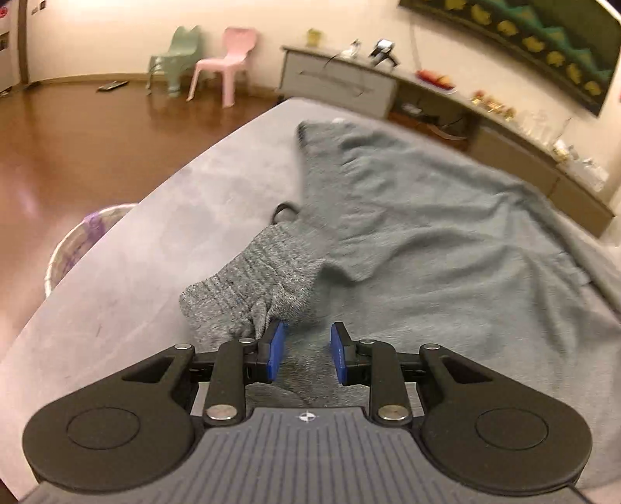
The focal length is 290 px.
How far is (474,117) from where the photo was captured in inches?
50.85

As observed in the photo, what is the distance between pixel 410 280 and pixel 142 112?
1960mm

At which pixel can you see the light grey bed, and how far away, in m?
(202, 202), 0.260 m

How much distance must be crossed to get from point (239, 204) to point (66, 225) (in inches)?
39.36

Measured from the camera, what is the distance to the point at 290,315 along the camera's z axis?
161mm

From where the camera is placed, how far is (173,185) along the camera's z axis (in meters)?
0.270

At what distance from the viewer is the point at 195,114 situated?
148.3 centimetres

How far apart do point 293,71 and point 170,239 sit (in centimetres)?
151.4

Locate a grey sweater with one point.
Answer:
[446,248]

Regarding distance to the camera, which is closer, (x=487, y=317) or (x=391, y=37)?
(x=487, y=317)

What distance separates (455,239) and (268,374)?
0.699 ft

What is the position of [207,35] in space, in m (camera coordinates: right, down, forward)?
(-0.750, -1.675, 1.550)

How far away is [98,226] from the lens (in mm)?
439

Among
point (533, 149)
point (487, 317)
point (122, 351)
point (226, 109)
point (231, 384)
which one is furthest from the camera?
point (226, 109)

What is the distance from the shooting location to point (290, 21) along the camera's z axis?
1.388 m

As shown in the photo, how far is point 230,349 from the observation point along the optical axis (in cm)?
9.3

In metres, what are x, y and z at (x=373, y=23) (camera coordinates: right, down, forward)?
(0.377, -1.433, 1.271)

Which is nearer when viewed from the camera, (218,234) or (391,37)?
(218,234)

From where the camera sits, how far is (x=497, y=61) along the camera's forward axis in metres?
1.145
